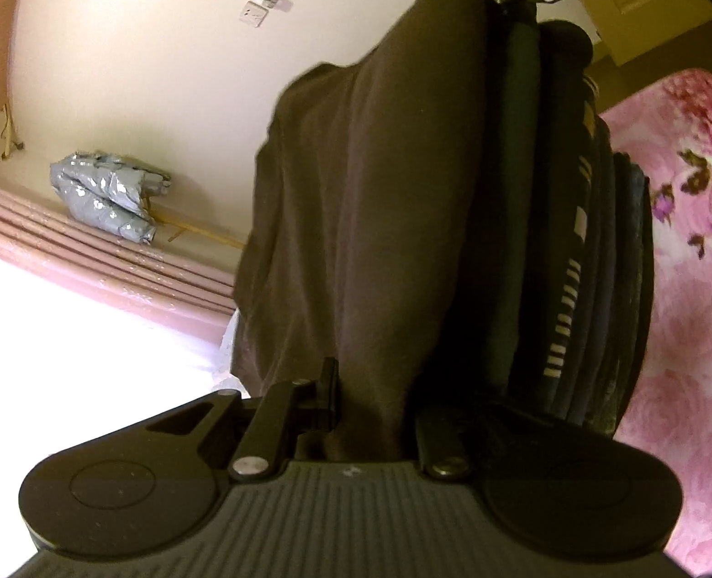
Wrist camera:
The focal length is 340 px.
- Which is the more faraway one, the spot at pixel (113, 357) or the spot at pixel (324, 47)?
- The spot at pixel (113, 357).
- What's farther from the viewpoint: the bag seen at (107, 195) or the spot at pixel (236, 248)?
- The spot at pixel (236, 248).
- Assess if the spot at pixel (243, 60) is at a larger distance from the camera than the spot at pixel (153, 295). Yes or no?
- No.
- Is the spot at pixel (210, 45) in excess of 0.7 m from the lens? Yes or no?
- Yes.
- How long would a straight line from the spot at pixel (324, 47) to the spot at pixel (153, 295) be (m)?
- Around 1.41 m.
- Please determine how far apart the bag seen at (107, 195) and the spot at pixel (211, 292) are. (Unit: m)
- Around 0.79 m.
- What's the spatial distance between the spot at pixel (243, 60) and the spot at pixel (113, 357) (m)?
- Around 1.52 m.
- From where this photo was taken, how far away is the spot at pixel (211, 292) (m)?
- Around 1.78 m.
